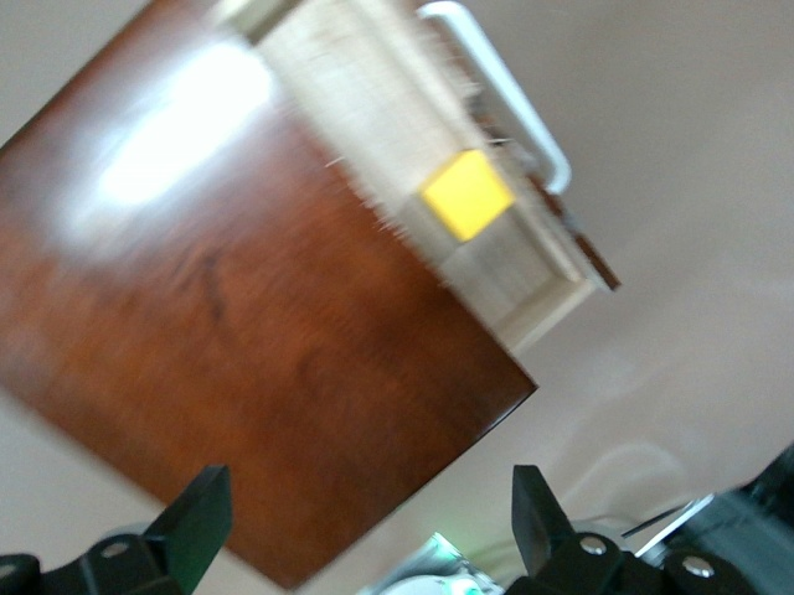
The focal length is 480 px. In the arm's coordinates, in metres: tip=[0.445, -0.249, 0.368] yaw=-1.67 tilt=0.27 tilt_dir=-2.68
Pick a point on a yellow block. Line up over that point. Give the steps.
Yellow block: at (467, 195)
Spot straight below the gripper: (349, 320)
Offset right in the image ≈ 0.091 m
Offset up in the image ≈ 0.076 m
Image right, in the arm's axes = (cos(yaw), sin(yaw)) = (cos(-1.67), sin(-1.67)) = (-0.099, -0.995)
Image up, in the arm's axes = (-sin(yaw), cos(yaw)) = (0.995, -0.099)
Move = offset right * image right + offset up * image up = 0.091 * (-0.099, -0.995) + 0.076 * (0.995, -0.099) = (0.067, -0.098) m
Target = tip + move = (0.445, -0.249) + (0.067, -0.098) = (0.512, -0.347) m
Distance to move = sqrt(0.067^2 + (-0.098)^2) = 0.119 m
Lined up already (within 0.02 m)? 0.119 >= 0.02, so no
